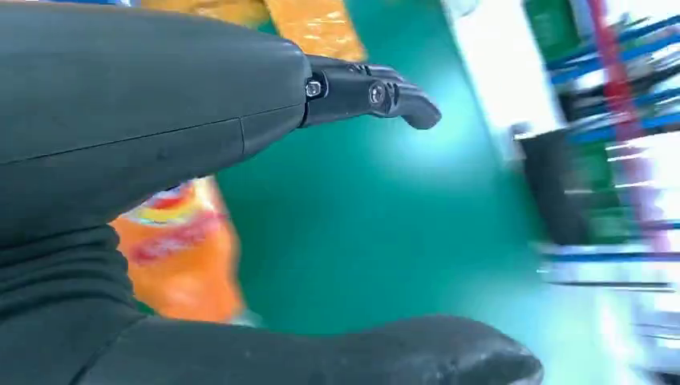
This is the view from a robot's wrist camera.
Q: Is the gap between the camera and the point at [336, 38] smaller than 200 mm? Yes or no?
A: no
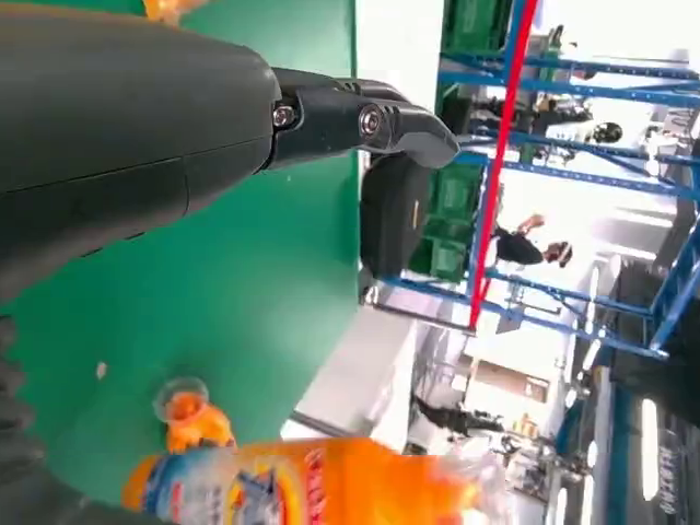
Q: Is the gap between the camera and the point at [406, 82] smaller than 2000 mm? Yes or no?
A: yes
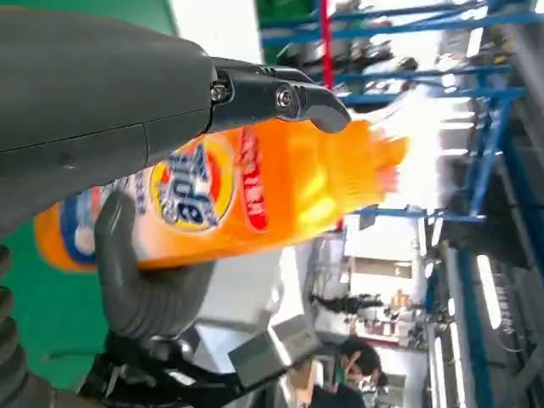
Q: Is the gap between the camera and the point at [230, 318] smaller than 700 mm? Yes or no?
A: no
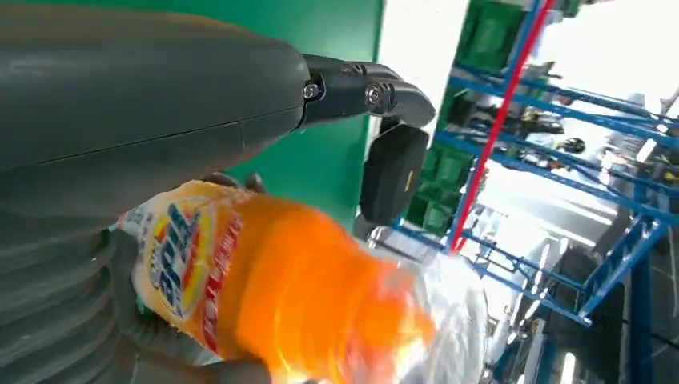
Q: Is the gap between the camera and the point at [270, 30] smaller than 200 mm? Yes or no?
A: no
